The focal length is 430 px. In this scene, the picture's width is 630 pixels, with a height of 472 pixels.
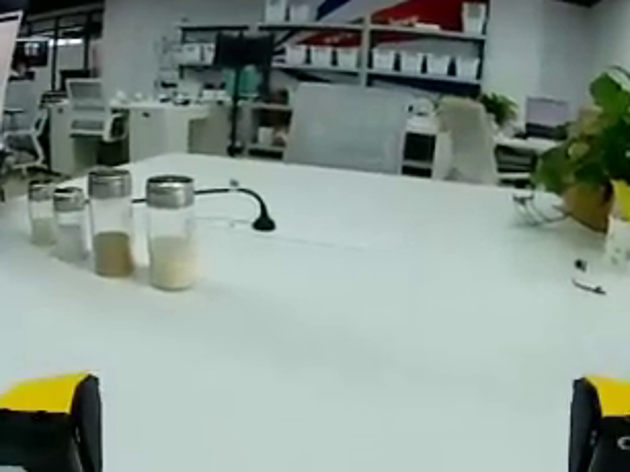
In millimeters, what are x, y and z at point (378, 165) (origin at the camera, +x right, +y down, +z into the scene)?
(236, -262, 1586)

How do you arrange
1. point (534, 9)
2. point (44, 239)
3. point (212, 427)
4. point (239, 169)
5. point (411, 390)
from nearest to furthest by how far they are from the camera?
1. point (212, 427)
2. point (411, 390)
3. point (44, 239)
4. point (239, 169)
5. point (534, 9)

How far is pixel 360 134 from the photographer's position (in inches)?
63.12

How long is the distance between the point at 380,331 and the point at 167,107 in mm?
3507

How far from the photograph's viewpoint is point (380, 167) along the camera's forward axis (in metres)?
1.584

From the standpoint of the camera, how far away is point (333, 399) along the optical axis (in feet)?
1.085

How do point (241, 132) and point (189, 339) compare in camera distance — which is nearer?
point (189, 339)

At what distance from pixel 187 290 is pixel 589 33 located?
5.462 m

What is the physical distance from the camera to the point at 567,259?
63.5 cm

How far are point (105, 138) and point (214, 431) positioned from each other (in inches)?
149.80

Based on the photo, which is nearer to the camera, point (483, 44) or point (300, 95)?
point (300, 95)

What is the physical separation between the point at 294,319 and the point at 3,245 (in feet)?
1.516

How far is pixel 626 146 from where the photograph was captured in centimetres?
59.2

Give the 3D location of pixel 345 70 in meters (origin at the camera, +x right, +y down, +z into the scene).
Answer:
(0.362, -1.988, 4.958)

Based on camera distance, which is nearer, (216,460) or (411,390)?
(216,460)

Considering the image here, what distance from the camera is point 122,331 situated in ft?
1.283

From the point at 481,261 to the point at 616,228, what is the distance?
0.241m

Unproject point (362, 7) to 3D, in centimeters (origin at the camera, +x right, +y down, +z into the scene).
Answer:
(56.3, -280.6, 478.7)

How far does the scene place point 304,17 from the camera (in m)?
4.950

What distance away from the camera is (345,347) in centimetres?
40.2

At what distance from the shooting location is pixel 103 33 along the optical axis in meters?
4.990

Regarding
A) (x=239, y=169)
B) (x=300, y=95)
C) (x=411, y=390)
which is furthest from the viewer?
(x=300, y=95)

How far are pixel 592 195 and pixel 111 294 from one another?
0.871 meters
